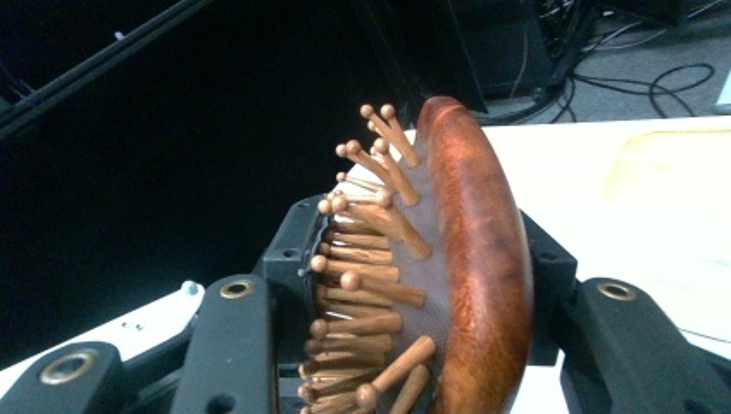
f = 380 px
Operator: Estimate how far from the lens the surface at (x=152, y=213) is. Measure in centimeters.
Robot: Estimated at 104.9 cm.
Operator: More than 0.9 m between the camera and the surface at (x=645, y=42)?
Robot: yep
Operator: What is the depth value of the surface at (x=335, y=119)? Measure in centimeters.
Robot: 143.7 cm from the camera.
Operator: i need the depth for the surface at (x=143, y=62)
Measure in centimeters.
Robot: Looks like 96.3 cm.
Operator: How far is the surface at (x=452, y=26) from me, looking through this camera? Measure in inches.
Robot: Around 51.8 in.
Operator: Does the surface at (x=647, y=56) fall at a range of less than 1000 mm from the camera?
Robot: nope
